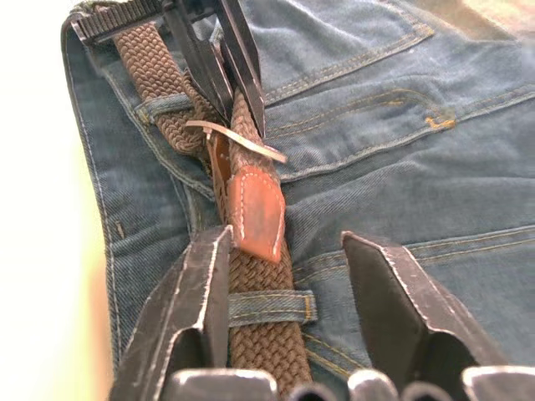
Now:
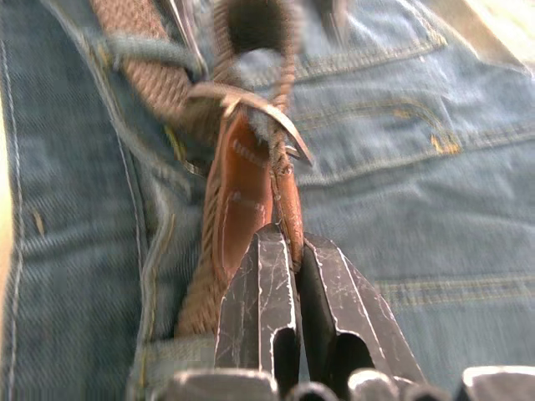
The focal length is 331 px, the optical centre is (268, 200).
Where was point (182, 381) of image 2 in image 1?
on the gripper
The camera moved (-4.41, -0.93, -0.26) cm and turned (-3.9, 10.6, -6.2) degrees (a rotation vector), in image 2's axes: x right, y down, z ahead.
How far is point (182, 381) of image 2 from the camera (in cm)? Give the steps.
In image 1: it moves with the camera, so can't triangulate
Depth by eye ≈ 5.0 cm
